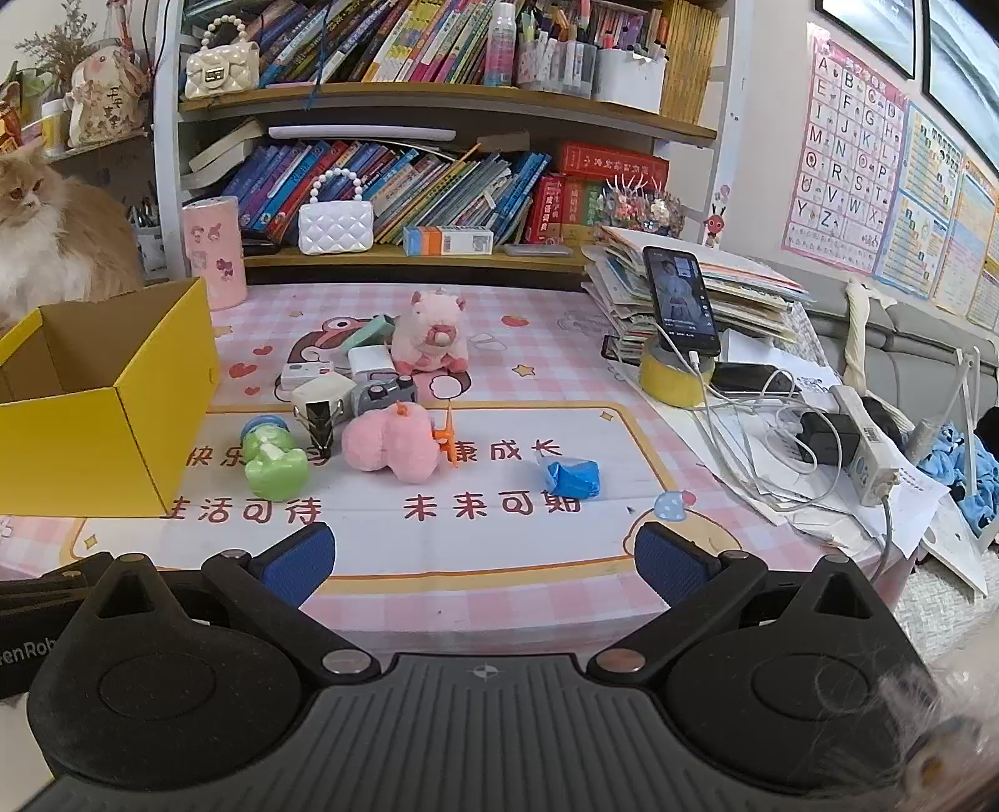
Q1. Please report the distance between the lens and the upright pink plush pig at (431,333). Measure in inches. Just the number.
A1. 17.2

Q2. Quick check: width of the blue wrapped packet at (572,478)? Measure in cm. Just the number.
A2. 3.0

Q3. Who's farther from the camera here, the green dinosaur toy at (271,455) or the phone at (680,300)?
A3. phone

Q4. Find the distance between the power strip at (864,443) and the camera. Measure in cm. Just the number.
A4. 36.3

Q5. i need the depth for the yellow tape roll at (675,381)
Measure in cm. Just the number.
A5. 47.6

